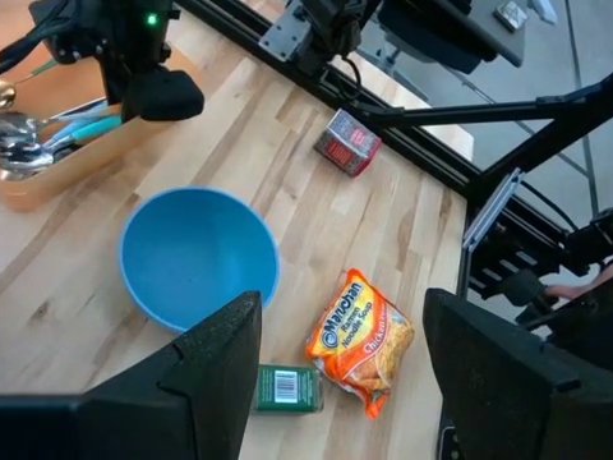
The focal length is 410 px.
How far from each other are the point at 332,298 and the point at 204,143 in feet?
0.84

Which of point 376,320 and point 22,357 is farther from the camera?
point 376,320

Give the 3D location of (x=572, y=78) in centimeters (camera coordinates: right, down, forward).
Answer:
(242.2, -137.7, 372.9)

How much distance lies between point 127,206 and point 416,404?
409 millimetres

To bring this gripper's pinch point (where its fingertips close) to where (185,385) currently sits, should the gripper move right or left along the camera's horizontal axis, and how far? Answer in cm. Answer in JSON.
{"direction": "left", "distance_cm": 2.8}

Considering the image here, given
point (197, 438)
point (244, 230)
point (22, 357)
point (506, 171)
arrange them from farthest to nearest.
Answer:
point (506, 171), point (244, 230), point (22, 357), point (197, 438)

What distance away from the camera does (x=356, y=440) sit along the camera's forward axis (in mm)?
444

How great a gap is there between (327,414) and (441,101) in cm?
238.2

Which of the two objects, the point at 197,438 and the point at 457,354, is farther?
the point at 457,354

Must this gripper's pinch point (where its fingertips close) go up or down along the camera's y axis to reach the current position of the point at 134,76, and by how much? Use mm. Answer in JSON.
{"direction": "up", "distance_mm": 166}

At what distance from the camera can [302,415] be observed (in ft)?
1.41

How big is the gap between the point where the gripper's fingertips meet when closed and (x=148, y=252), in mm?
346

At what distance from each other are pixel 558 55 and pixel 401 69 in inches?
95.41

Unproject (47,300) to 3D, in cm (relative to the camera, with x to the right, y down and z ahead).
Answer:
(-23.6, 6.5, 37.5)

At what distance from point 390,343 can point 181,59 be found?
41.6cm

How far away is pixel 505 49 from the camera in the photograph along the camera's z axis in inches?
38.92

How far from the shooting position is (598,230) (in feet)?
2.38

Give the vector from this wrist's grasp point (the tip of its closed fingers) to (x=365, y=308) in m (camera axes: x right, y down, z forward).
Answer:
(0.059, 0.072, 0.376)

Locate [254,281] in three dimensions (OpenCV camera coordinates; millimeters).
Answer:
(-54, 54, 430)

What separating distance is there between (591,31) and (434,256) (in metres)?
5.53

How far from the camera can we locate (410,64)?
8.171ft

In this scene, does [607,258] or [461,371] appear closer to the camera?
[461,371]

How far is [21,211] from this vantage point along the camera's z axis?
39.9 cm

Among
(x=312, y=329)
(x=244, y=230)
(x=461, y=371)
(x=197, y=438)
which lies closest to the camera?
(x=197, y=438)

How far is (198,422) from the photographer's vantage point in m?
0.06

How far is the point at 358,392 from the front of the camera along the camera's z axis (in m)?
0.44

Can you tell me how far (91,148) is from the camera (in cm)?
40.4
